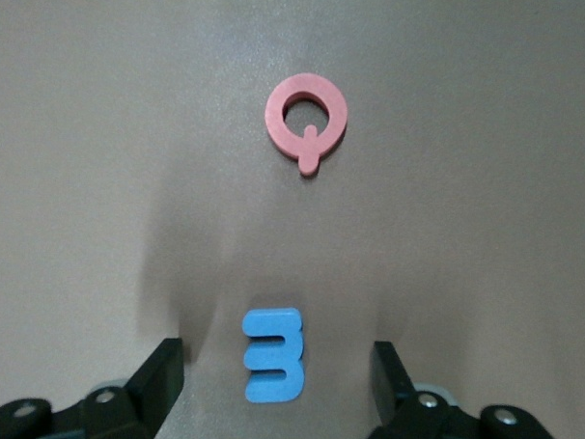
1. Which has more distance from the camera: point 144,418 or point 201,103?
Point 201,103.
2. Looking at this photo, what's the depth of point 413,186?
15.5 cm.
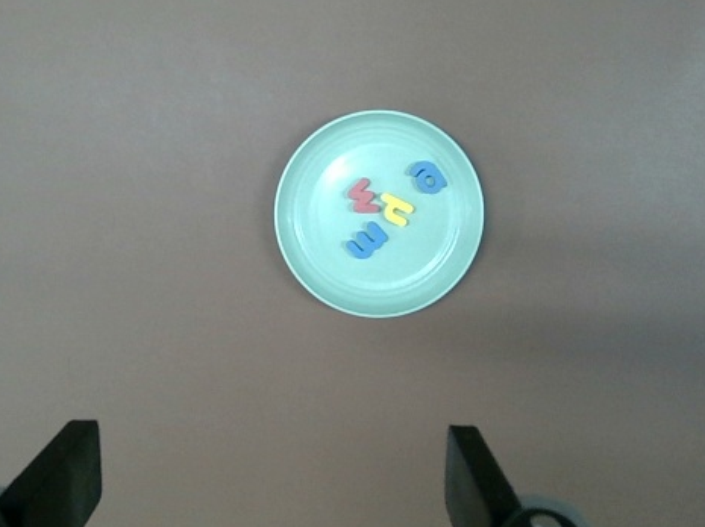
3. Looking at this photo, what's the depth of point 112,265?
60.3 cm.
